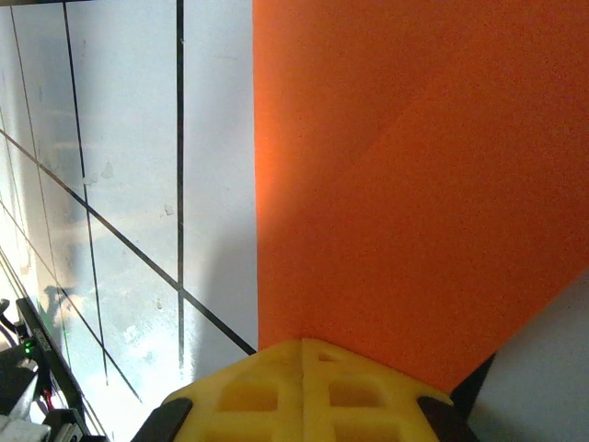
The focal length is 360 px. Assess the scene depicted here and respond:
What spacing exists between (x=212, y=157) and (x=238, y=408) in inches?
2.65

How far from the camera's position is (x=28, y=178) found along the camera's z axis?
0.291 metres

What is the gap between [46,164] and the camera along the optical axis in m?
0.242

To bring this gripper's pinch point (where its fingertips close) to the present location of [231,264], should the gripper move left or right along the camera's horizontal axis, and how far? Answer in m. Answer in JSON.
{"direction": "left", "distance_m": 0.021}

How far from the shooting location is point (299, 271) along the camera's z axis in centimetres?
8.7

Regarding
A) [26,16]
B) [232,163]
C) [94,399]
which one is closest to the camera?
[232,163]

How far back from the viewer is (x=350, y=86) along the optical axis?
2.68 inches

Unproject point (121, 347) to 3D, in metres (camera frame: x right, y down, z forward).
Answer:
(-0.100, 0.071, 0.210)

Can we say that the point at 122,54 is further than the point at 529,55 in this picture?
Yes

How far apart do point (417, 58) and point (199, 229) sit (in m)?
0.085

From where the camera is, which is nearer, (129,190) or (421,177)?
(421,177)

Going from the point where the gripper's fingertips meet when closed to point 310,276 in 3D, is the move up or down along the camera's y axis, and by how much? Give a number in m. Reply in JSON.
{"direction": "up", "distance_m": 0.022}

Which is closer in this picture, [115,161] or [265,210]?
[265,210]

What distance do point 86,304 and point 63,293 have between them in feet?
0.206

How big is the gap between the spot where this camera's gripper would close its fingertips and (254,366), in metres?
0.022

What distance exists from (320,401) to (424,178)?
4.2 cm

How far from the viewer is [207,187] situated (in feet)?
0.365

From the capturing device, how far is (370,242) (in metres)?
0.072

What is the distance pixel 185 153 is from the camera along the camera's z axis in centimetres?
11.6

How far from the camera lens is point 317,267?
83 millimetres

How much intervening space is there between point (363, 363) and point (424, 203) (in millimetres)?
35

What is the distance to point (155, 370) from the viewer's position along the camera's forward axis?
17.8 centimetres

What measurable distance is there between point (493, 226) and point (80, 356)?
33.7 cm

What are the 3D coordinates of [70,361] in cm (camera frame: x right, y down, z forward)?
(-20.6, 12.5, 33.1)

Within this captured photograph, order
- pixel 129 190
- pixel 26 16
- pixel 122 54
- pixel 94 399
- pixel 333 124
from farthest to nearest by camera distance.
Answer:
pixel 94 399 > pixel 26 16 > pixel 129 190 > pixel 122 54 > pixel 333 124

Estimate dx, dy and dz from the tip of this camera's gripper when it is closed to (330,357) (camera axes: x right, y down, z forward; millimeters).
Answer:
(6, -5, -14)

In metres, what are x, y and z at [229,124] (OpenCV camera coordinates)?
(-0.017, -0.027, 0.097)
